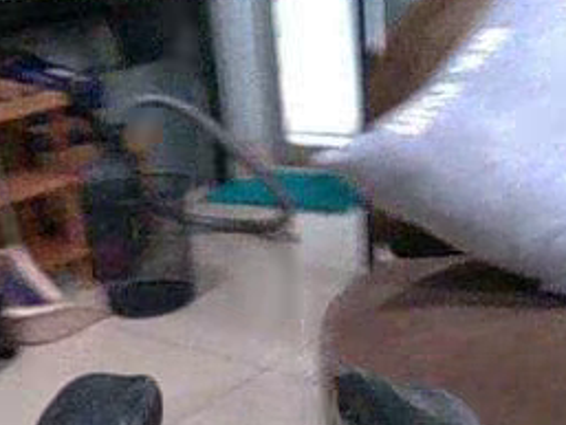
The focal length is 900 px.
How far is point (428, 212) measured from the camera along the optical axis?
0.728m

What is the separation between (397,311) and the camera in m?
0.784

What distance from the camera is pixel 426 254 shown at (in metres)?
0.918

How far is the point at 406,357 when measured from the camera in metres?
0.712

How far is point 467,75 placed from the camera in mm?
775

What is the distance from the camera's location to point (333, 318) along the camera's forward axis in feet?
2.753

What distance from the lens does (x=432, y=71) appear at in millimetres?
903

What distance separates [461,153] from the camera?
0.720 meters
